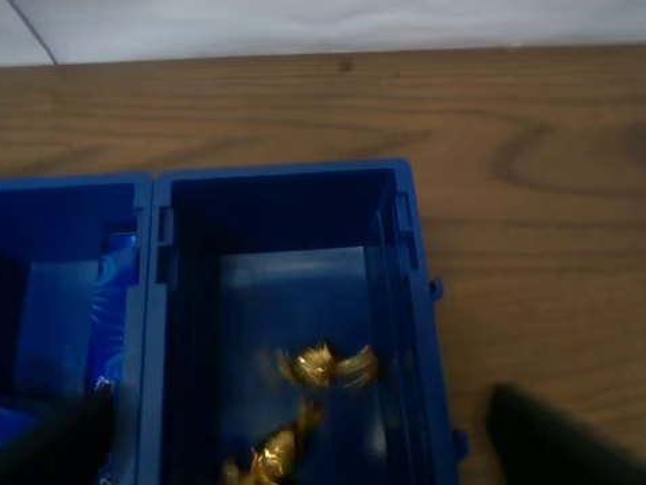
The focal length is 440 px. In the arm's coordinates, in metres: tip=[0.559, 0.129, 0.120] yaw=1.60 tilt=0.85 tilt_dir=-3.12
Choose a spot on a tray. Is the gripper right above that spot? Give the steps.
Tray: pixel (285, 175)
Going straight down, the gripper lands at: (308, 398)
Offset right in the picture ≈ -0.012 m
Offset up in the picture ≈ 0.080 m
Picture right, in the arm's axes = (cos(yaw), sin(yaw)) = (cos(1.60), sin(1.60)) = (-0.029, 1.000)
Picture up, in the arm's axes = (-sin(yaw), cos(yaw)) = (-1.000, -0.029)
Move = offset right × picture right + offset up × picture up = -0.012 × (-0.029, 1.000) + 0.080 × (-1.000, -0.029) = (-0.080, -0.014) m
Target = tip + move = (0.559, 0.129) + (-0.080, -0.014) = (0.479, 0.115) m
Length of the move = √((-0.080)² + (-0.014)²) = 0.081 m
Lined up (within 0.02 m)? 0.081 ≥ 0.02, so no
